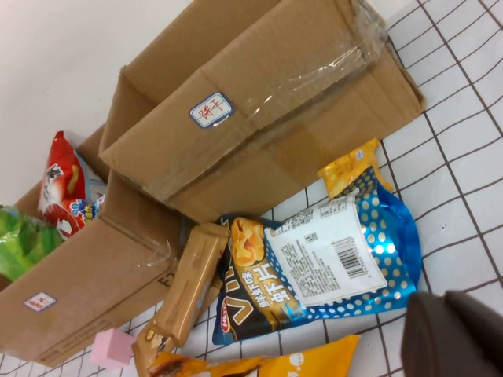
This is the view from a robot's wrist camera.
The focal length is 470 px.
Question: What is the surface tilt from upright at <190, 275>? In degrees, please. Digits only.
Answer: 78

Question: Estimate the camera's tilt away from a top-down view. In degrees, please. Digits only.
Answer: 57

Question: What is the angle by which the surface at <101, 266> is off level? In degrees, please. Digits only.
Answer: 85

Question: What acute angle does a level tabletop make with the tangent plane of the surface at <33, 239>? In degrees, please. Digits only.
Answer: 79

